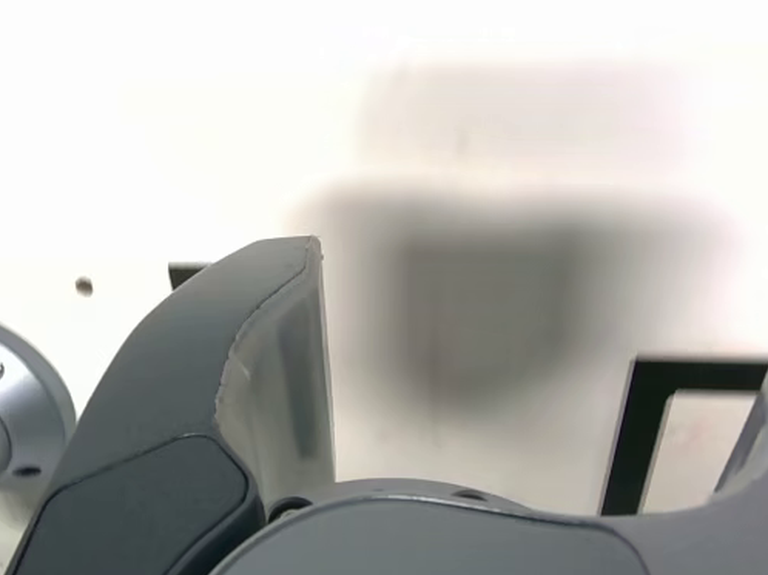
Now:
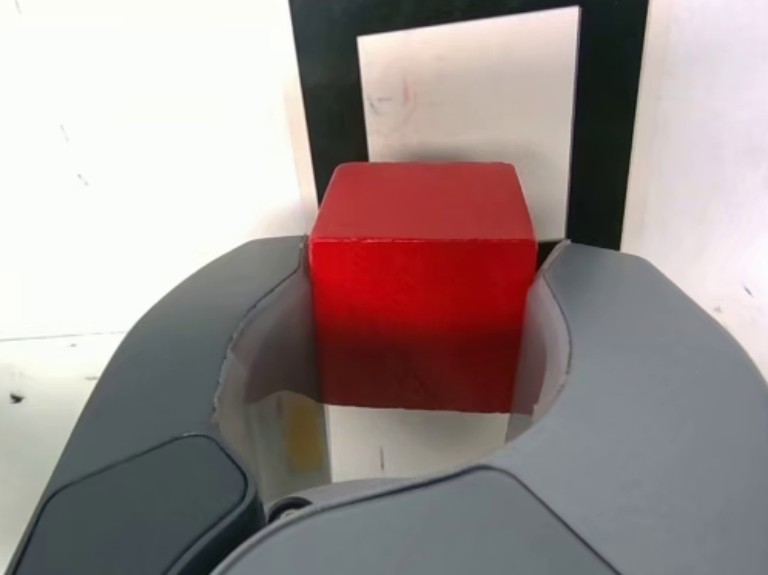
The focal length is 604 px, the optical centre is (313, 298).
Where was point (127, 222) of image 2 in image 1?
[453, 478]
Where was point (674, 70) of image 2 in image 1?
out of view
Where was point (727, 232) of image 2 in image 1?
out of view
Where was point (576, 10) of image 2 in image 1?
out of view
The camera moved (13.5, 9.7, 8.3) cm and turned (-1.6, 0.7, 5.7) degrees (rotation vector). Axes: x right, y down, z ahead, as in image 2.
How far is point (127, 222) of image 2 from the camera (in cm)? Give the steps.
In image 1: (453, 478)
Lens distortion: small
Corrected for the turn = (453, 478) rotated by (1.6, -0.7, -5.7) degrees = (460, 445)
Disparity in x = 460 − 127 = 333 px
Pixels from centre = 460 − 313 = 147 px
Depth = (focal length × move right − pixels from centre × move ahead) ÷ disparity = (604 × 13.5 − 147 × 8.3) ÷ 333 = (8154 − 1220.1) ÷ 333 = 6933.9 ÷ 333 = 20.8 cm
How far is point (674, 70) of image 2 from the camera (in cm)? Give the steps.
In image 1: out of view, so can't triangulate
Depth by eye ≈ 17.0 cm
